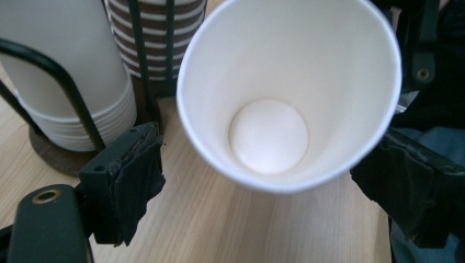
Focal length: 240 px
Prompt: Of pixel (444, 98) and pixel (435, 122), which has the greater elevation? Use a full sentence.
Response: Of pixel (444, 98) and pixel (435, 122), pixel (444, 98) is higher.

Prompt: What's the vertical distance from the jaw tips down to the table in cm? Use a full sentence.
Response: To bring its tips level with the table, the hand must descend 11.2 centimetres.

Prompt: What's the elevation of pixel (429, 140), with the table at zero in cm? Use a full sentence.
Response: Pixel (429, 140) is 2.0 centimetres above the table.

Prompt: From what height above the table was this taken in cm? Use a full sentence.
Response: The camera is 20.5 centimetres above the table.

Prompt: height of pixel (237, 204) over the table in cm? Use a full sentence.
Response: Pixel (237, 204) is 0.0 centimetres above the table.

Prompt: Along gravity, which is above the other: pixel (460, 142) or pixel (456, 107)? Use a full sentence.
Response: Of pixel (460, 142) and pixel (456, 107), pixel (456, 107) is higher.

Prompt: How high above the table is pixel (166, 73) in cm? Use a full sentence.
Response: Measured up from the table, pixel (166, 73) is at 2.8 centimetres.

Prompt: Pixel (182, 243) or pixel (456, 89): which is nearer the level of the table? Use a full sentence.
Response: Of pixel (182, 243) and pixel (456, 89), pixel (182, 243) is lower.

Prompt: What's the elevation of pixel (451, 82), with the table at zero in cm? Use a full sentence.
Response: Relative to the table, the height of pixel (451, 82) is 6.3 centimetres.

